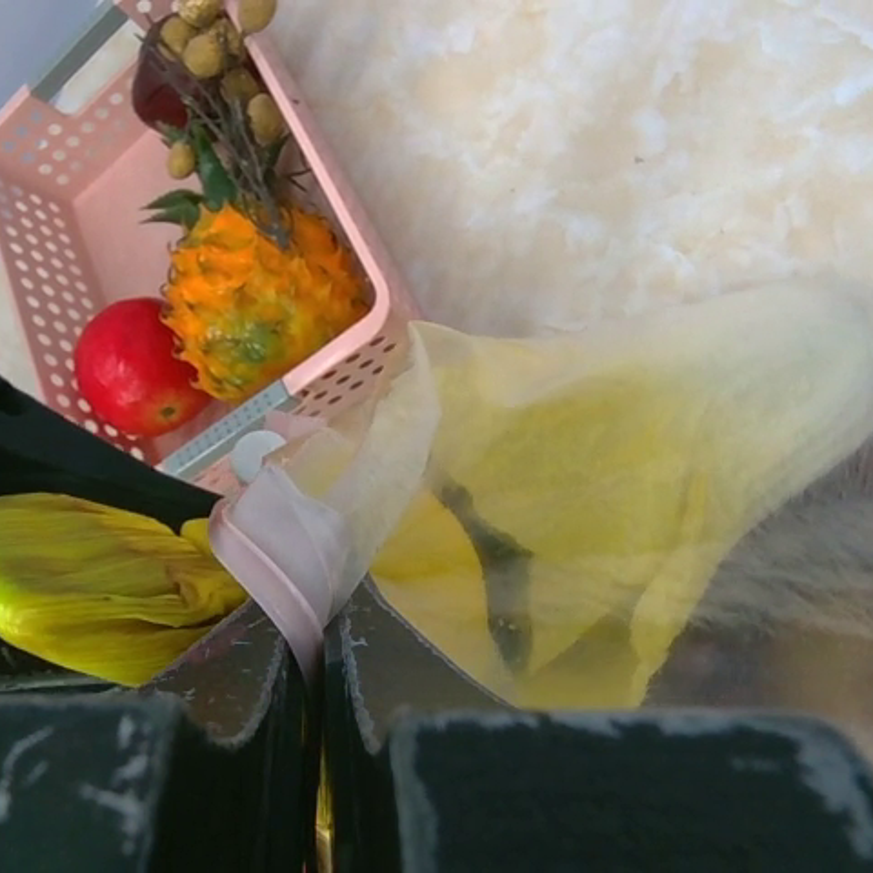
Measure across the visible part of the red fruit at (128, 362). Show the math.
True span: about 7.6 cm
Edge pixels: (103, 310), (162, 433)
Apparent span = sqrt((162 - 103)^2 + (433 - 310)^2) = 136 px
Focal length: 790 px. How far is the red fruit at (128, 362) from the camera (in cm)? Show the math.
Depth = focal length * true span / apparent span = 790 * 7.6 / 136 = 44.1 cm
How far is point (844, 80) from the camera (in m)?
0.35
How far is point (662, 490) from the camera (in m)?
0.32
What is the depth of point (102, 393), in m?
0.45
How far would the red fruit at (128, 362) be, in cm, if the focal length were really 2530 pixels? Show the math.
Depth = focal length * true span / apparent span = 2530 * 7.6 / 136 = 141.4 cm
